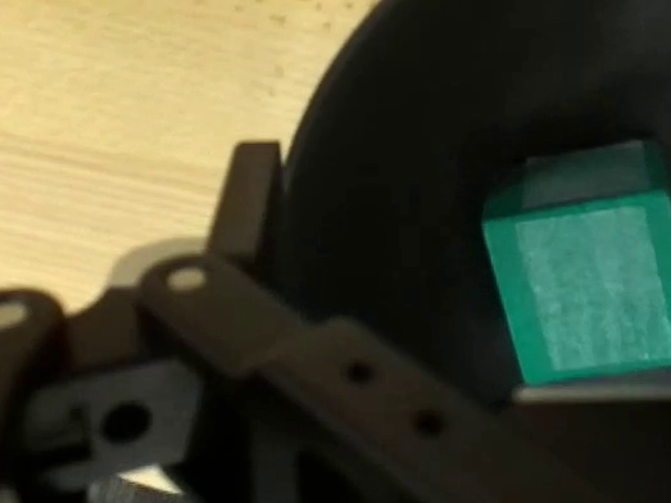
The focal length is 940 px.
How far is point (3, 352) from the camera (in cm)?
9.8
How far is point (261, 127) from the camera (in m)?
0.241
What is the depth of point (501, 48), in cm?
18.8
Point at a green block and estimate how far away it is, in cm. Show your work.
Location: (579, 225)
Endpoints: (565, 154), (609, 373)
Size in the image = √((609 − 565)² + (373 − 154)²) = 223 px
Physical size ≈ 4.7 cm
Depth = focal length × physical size / size in the image = 940 × 4.7 / 223 = 19.8 cm
